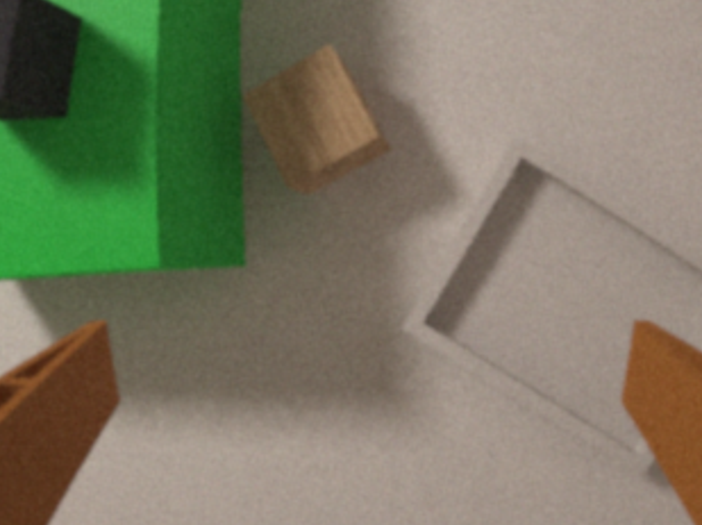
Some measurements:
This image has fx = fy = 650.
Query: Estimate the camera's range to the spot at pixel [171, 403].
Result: 0.26 meters
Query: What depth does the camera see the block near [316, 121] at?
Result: 0.22 meters
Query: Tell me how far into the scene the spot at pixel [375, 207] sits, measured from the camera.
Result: 0.24 meters
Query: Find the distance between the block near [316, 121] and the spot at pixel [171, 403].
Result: 0.13 meters
